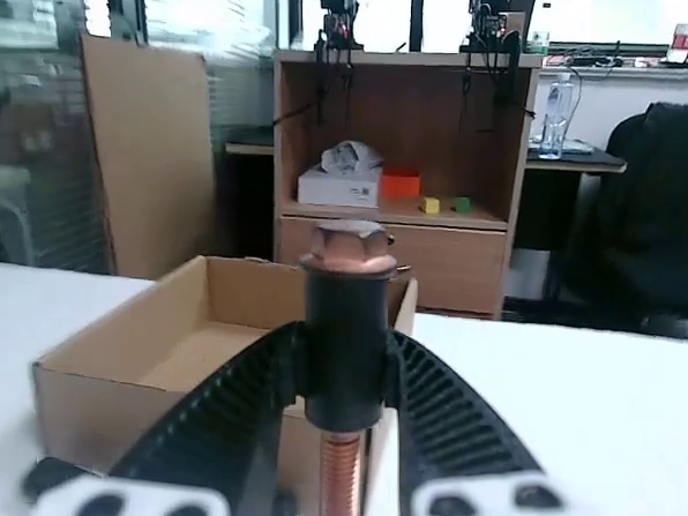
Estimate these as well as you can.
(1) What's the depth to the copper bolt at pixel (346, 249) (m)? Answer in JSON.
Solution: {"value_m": 0.12}
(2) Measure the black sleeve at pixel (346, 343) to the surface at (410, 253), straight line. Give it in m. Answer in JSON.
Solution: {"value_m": 1.38}
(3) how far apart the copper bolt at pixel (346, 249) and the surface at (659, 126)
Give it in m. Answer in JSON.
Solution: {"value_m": 2.67}
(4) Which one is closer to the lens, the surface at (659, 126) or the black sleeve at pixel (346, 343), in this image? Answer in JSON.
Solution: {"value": "black sleeve at pixel (346, 343)"}
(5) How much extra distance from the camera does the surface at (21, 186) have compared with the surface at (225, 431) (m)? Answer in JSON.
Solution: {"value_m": 1.00}
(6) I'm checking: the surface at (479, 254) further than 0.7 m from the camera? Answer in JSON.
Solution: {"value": true}
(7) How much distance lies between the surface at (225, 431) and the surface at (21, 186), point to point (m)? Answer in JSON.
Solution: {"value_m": 1.20}
